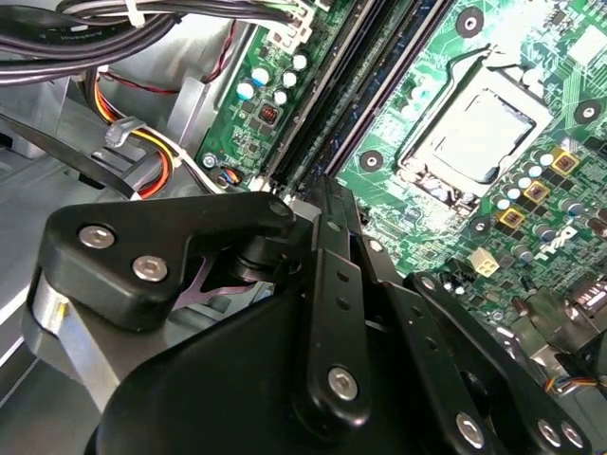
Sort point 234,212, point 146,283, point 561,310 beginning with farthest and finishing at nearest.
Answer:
point 561,310
point 234,212
point 146,283

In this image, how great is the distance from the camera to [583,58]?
0.17 m

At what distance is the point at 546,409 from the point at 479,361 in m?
0.02

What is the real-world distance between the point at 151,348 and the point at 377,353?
48 millimetres

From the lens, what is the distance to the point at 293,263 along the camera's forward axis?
0.362ft

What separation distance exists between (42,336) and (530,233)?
233 mm

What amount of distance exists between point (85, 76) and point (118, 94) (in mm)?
51

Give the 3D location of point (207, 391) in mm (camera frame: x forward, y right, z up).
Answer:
(58, -15, -26)

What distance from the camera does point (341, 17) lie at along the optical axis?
0.537 feet

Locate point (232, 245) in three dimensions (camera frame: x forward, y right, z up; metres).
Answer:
(0.109, -0.020, -0.006)

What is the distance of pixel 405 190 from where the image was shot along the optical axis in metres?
0.21

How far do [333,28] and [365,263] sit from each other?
11.1cm

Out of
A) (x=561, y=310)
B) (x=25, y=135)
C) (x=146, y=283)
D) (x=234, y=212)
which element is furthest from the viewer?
(x=561, y=310)

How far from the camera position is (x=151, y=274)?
0.07 metres

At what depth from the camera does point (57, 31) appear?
11.9 cm

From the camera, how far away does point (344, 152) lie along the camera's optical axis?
0.621ft

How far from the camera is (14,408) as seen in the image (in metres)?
0.17

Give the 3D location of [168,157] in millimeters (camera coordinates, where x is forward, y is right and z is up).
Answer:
(179, -64, 32)

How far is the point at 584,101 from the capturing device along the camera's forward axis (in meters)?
0.18

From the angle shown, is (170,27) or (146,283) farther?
(170,27)

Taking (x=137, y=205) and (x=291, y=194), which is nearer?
(x=137, y=205)

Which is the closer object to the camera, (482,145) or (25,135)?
(25,135)

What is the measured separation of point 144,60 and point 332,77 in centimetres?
9.9
